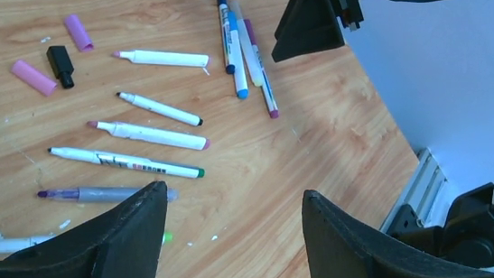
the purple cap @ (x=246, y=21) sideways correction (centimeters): 0.8 to the right
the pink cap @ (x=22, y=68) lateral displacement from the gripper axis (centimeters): 15.9 to the left
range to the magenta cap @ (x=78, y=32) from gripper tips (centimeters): 23.2
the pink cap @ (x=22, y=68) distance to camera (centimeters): 25.7
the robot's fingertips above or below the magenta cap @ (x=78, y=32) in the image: below
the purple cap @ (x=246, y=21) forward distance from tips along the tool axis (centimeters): 34.4
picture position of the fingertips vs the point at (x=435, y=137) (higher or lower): lower
